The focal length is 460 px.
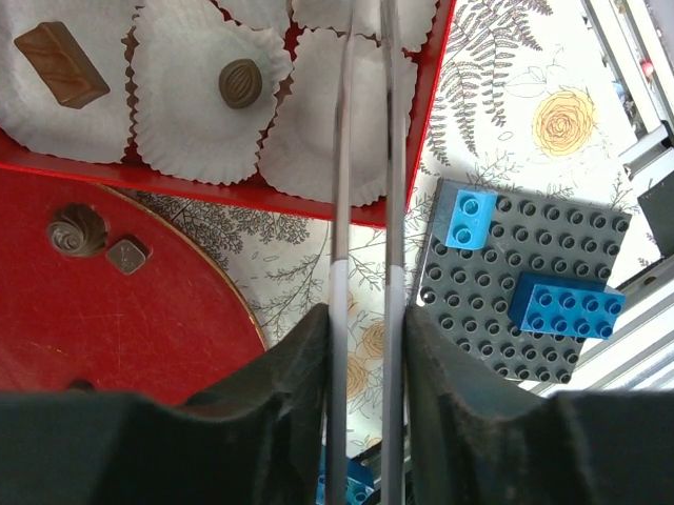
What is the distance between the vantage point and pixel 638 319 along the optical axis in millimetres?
313

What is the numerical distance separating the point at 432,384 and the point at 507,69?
0.746 ft

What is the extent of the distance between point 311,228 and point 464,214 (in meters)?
0.092

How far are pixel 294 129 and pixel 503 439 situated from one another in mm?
221

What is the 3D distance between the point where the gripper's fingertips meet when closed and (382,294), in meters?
0.145

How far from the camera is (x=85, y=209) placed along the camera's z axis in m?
0.257

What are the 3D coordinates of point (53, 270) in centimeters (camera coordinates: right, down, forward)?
(-16.1, 1.1, 26.9)

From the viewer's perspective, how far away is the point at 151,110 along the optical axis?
23.5 centimetres

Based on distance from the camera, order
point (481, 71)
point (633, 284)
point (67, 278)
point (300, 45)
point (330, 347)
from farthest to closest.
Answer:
point (633, 284) > point (67, 278) > point (481, 71) > point (300, 45) > point (330, 347)

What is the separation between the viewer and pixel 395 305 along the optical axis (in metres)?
0.127

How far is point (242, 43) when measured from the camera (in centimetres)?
22.6

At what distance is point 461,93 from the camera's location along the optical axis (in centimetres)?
25.4

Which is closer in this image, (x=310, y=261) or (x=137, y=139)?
(x=137, y=139)

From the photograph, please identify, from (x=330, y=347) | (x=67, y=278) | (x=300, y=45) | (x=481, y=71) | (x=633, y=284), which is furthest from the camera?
(x=633, y=284)

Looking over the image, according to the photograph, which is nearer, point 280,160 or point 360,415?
point 280,160

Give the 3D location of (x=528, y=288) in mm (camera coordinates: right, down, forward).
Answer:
(117, 22, 270)

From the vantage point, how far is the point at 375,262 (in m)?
0.285

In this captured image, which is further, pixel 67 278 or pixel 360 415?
pixel 360 415

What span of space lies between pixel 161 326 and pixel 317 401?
0.708 feet

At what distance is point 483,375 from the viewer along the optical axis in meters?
0.085

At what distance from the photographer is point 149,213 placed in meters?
0.258

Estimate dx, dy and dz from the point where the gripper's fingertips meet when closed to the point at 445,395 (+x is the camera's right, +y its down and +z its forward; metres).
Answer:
(0.008, 0.003, -0.075)

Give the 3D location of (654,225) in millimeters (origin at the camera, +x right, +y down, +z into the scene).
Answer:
(227, -19, 309)

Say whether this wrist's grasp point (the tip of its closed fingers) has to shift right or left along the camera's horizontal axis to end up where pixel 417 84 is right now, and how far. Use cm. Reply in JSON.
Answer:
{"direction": "right", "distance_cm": 3.0}

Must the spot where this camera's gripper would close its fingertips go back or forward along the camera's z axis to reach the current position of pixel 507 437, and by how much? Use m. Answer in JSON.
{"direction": "back", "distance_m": 0.109}

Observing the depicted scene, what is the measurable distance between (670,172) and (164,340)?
35.4cm

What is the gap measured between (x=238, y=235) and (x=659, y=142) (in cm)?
28.5
